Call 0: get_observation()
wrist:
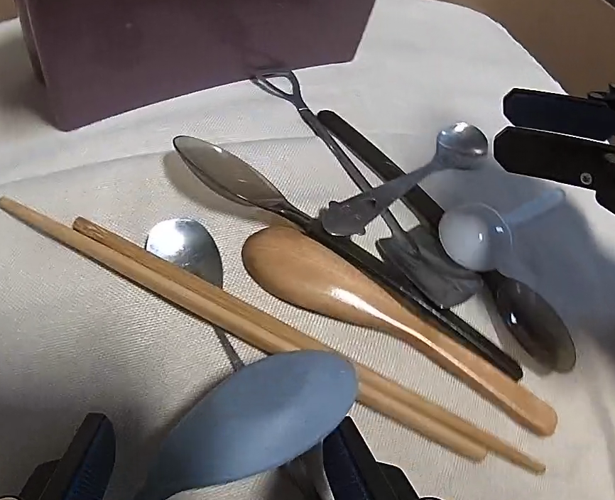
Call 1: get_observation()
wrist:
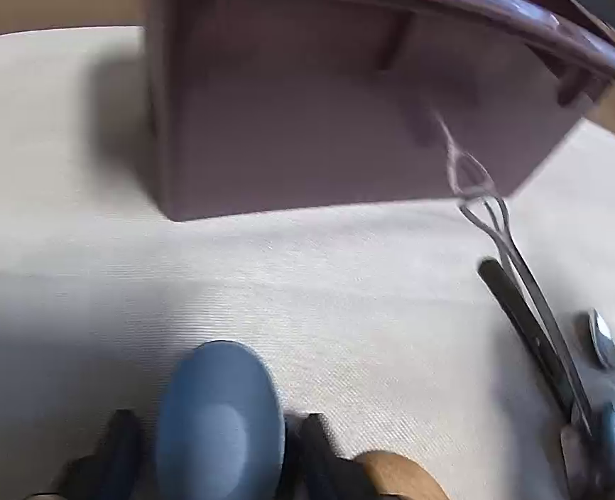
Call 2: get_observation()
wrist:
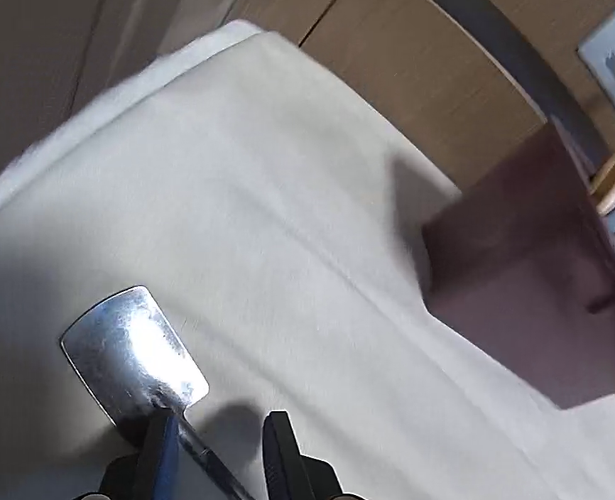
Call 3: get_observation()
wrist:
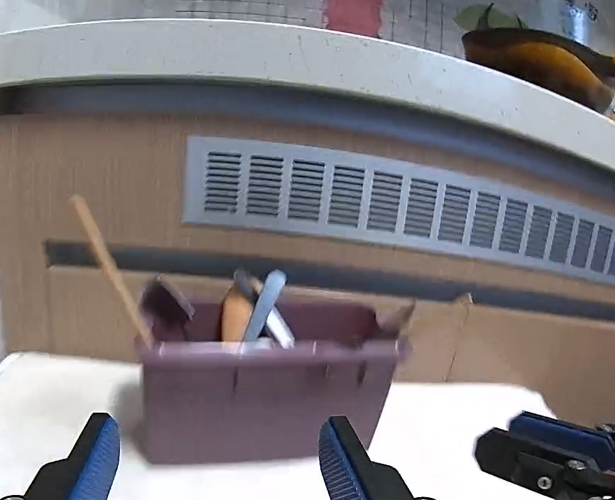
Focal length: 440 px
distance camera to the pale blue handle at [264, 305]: 12.9 inches
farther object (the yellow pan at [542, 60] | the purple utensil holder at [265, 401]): the yellow pan
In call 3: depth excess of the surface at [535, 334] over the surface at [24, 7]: 5.4 inches
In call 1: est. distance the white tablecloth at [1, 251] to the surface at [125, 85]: 4.0 inches
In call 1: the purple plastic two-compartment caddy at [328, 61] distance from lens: 4.1 inches
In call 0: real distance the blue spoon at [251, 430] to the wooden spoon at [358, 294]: 2.7 inches
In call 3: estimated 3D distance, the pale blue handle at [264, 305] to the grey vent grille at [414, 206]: 7.0 inches
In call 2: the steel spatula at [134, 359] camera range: 4.6 inches
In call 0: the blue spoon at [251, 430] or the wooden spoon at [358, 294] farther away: the wooden spoon
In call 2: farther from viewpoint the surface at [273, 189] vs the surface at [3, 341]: the surface at [273, 189]
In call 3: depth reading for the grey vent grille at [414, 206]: 16.1 inches
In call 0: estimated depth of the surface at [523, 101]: 7.0 inches
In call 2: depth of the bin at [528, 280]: 7.2 inches
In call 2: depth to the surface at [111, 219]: 5.3 inches
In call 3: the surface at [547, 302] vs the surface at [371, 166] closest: the surface at [371, 166]
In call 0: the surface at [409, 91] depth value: 9.8 inches
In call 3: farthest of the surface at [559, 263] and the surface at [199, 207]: the surface at [559, 263]
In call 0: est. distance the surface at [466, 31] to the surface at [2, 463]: 17.0 inches
